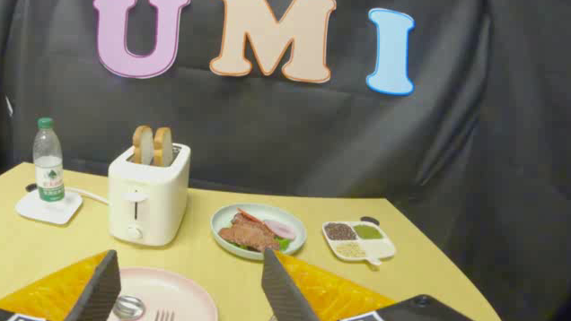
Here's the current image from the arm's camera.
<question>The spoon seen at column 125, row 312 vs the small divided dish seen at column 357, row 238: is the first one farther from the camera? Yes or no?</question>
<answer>No</answer>
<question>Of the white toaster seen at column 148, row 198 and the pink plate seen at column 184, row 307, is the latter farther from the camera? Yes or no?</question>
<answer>No</answer>
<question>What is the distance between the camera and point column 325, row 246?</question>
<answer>605 mm</answer>
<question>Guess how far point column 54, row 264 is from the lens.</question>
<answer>343 mm</answer>
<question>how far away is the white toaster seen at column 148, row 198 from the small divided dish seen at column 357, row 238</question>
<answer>443 mm</answer>
